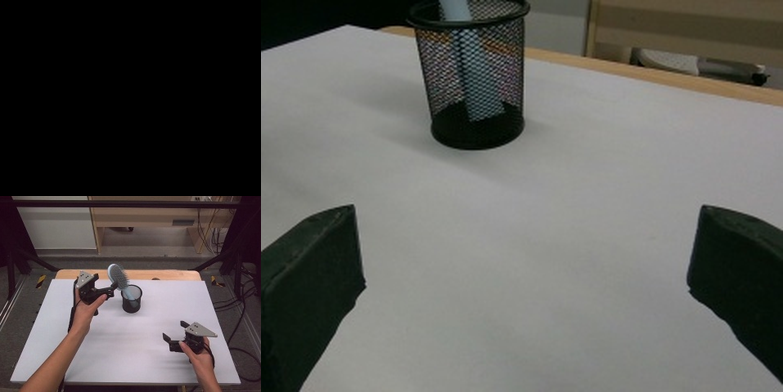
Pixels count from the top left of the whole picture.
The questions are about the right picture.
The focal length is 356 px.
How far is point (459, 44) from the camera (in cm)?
23.6
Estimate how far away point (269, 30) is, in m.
0.857
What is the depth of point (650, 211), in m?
0.223
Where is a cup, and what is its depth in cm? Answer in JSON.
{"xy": [478, 90], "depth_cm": 26.0}
